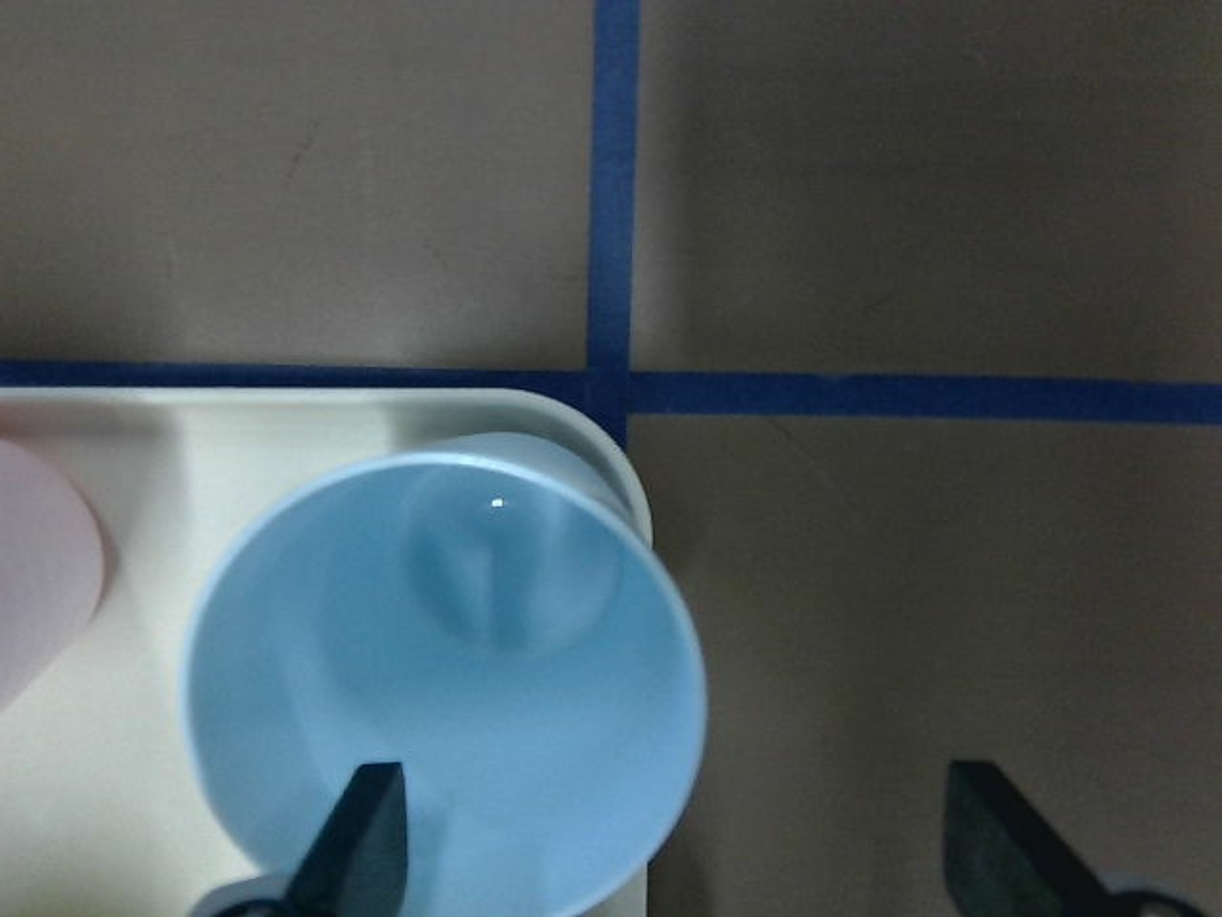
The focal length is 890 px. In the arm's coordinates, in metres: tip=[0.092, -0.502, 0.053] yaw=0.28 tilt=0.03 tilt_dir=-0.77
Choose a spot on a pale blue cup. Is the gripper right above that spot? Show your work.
Pale blue cup: pixel (451, 610)
Spot straight below the gripper: (664, 661)
Offset right in the picture ≈ -0.051 m
Offset up in the picture ≈ 0.016 m
Picture right, in the arm's axes = (cos(yaw), sin(yaw)) = (cos(0.28), sin(0.28)) = (0.961, 0.276)
Picture up, in the arm's axes = (-sin(yaw), cos(yaw)) = (-0.276, 0.961)
Move = offset right × picture right + offset up × picture up = -0.051 × (0.961, 0.276) + 0.016 × (-0.276, 0.961) = (-0.053, 0.001) m
New position = tip + move = (0.092, -0.502) + (-0.053, 0.001) = (0.039, -0.501) m
Distance to move = √((-0.053)² + 0.001²) = 0.053 m
Lined up (within 0.02 m)? 0.053 ≥ 0.02, so no
